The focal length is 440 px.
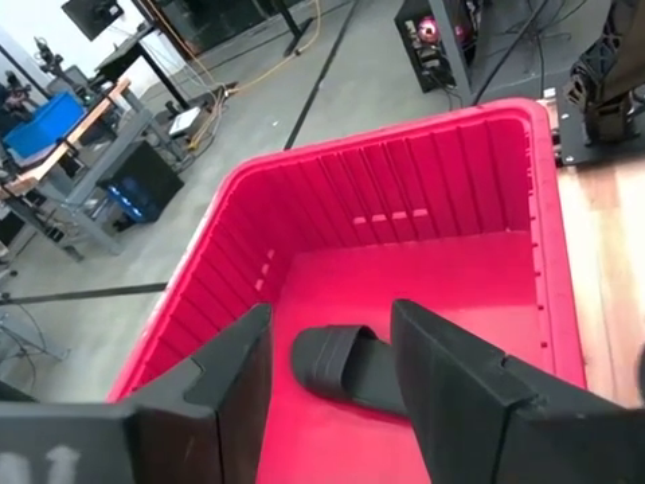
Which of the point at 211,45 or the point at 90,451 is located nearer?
the point at 90,451

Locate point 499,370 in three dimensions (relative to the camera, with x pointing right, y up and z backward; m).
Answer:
(0.028, -0.020, -0.070)

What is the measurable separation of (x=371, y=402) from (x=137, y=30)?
432.4 centimetres

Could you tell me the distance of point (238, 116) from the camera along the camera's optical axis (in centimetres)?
401.5

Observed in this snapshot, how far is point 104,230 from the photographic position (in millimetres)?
3199

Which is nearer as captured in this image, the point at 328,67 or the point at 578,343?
the point at 578,343

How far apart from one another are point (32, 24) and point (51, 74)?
72.4 centimetres

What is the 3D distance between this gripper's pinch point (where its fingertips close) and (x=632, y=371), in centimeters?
48.9

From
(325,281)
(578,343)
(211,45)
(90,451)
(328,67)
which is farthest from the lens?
(211,45)

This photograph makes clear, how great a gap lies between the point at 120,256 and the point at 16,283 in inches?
59.96

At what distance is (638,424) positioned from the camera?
0.04 meters

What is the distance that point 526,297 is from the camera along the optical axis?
0.56 m

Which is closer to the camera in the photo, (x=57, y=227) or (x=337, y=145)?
(x=337, y=145)

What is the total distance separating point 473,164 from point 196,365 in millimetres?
556

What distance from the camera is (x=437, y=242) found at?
0.68m

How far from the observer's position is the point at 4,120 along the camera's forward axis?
9.865ft

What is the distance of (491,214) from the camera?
2.038 ft

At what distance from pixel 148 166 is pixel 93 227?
62.8 centimetres

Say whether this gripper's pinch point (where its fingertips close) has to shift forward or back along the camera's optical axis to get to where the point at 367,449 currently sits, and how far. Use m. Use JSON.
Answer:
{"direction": "forward", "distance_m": 0.408}

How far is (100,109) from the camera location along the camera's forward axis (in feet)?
10.63

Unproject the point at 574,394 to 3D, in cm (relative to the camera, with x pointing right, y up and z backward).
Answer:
(3.5, -2.2, -6.3)

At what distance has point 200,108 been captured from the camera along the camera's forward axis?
13.911 ft

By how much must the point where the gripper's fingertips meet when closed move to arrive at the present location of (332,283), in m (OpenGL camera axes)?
(0.012, -0.047, -0.607)

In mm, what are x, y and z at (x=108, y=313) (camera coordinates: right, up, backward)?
(-1397, -468, -2737)

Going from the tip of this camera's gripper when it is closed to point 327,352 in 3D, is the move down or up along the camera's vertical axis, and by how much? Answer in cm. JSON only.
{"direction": "down", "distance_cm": 12.5}

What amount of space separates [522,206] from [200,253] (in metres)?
0.44

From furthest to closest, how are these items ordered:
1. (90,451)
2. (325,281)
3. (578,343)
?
(325,281) → (578,343) → (90,451)
